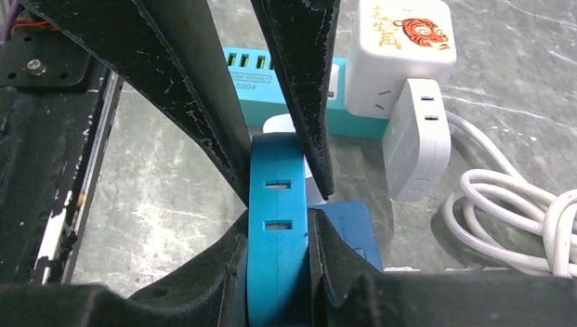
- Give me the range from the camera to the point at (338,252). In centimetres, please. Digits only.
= 9.9
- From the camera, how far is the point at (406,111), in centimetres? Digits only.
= 22.2
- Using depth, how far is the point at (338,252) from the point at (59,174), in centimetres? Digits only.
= 25.6
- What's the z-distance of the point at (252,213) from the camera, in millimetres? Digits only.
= 114
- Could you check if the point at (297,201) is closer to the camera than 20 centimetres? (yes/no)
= yes
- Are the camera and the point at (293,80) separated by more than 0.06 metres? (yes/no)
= yes
